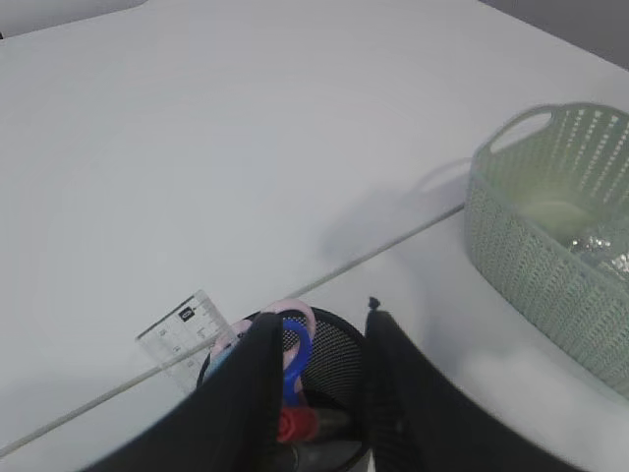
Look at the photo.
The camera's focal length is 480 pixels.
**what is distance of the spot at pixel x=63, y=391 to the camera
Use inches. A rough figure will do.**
About 13 inches from the camera.

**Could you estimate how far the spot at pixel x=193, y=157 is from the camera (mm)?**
Estimated at 479 millimeters.

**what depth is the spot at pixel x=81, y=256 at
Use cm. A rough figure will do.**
That's 40 centimeters.

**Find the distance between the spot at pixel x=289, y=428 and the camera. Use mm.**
Somewhere near 185 millimeters.

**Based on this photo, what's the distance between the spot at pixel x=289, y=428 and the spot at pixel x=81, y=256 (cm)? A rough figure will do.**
roughly 28 centimeters

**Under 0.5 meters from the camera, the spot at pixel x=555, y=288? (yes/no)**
yes

